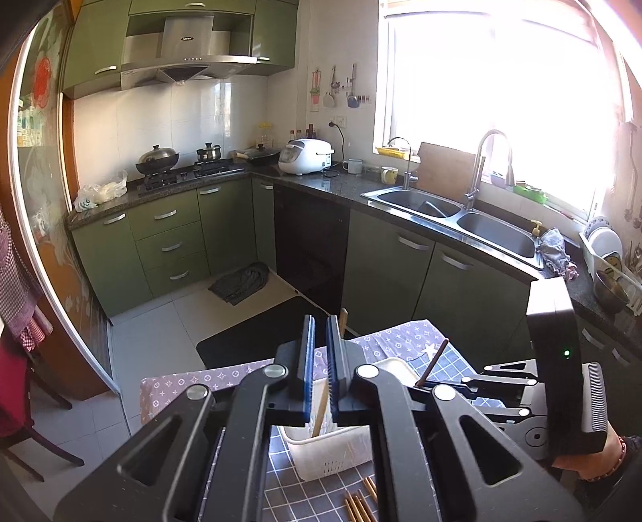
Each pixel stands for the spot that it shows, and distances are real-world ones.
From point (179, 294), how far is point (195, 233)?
486 mm

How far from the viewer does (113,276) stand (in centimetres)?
116.3

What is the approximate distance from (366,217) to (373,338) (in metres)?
0.621

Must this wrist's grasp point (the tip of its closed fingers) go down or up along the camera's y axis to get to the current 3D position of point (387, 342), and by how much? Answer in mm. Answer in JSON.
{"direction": "down", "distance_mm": 125}

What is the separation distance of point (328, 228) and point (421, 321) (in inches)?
30.10

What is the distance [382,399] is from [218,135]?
219.9 cm

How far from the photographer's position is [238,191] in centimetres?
158.2

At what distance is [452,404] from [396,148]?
1.579m

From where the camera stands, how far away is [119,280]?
1.206 m

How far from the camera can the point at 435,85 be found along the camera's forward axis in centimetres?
105.9

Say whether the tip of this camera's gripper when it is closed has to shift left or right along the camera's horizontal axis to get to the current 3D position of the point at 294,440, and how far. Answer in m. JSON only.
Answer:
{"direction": "left", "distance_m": 0.021}

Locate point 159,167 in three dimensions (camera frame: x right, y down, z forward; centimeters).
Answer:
(-102.5, -61.4, 126.4)

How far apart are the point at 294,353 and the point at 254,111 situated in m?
2.330

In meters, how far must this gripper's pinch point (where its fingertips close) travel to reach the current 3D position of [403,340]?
0.400

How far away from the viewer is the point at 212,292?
5.580 feet

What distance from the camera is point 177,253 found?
1.454 m

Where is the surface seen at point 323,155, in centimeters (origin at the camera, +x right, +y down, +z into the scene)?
(3.0, -65.2, 140.2)

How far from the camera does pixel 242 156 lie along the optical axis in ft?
5.105

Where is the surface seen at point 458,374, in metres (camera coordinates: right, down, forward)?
(0.268, 0.214, 0.384)

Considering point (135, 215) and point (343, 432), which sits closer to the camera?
point (343, 432)

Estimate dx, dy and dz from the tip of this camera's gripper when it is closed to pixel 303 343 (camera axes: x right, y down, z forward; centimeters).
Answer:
(-0.6, -0.2, -3.4)

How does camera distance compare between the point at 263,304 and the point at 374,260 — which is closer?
the point at 374,260

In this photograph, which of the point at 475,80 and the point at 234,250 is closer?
the point at 475,80

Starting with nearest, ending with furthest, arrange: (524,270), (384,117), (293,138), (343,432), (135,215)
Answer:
(343,432) < (524,270) < (135,215) < (384,117) < (293,138)

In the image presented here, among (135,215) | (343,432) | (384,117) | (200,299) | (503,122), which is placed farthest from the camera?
(200,299)

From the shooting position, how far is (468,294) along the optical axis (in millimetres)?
740

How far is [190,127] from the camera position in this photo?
5.140ft
